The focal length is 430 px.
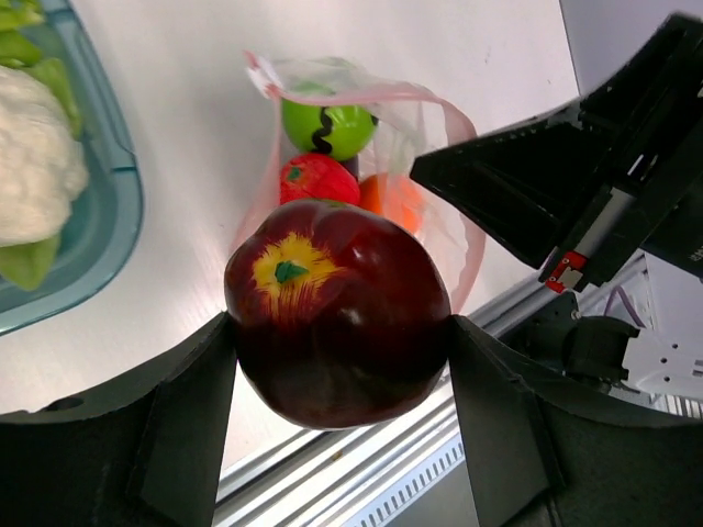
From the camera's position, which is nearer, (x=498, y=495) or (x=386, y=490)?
(x=498, y=495)

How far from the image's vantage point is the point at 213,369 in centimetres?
11.3

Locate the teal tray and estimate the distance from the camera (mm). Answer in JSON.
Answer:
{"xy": [121, 187], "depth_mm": 284}

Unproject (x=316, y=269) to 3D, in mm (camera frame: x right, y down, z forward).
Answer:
(-10, 1, 117)

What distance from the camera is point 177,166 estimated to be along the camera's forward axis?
1.230 ft

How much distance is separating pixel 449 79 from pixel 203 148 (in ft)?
1.012

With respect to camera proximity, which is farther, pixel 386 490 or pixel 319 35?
pixel 386 490

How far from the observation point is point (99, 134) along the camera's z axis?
28.2 cm

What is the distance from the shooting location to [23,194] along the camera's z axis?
26.5 centimetres

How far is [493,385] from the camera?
0.101 metres

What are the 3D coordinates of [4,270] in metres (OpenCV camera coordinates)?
(-0.234, 0.002, 0.284)

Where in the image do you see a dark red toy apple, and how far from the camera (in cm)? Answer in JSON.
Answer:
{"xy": [335, 313], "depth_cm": 11.3}

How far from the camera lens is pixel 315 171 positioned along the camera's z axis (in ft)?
1.070

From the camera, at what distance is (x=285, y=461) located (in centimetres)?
43.5

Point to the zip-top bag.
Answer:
(445, 236)

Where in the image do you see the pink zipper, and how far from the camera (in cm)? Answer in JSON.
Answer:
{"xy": [423, 97], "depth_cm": 19.7}

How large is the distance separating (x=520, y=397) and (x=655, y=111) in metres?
0.118

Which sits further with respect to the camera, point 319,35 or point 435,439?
point 435,439

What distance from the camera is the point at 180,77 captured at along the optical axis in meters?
0.373

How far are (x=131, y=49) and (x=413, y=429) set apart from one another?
1.582 ft

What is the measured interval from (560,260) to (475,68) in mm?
444
